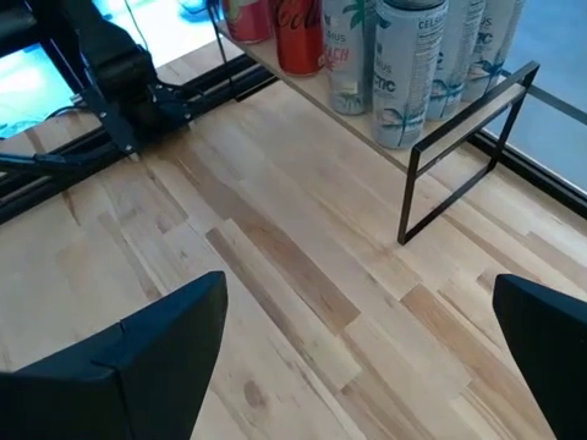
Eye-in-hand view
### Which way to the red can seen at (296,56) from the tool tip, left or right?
Left

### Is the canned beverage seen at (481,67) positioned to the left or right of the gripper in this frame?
Right

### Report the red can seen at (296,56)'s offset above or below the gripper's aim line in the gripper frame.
7.3 cm up

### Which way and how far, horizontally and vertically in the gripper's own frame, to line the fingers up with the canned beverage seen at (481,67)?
14.8 cm right, 6.0 cm up

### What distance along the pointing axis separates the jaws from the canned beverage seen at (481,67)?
36.0 cm

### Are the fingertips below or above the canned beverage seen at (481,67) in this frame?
Below

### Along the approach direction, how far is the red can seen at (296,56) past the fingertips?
42.5 cm

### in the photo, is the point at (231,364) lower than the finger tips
Yes

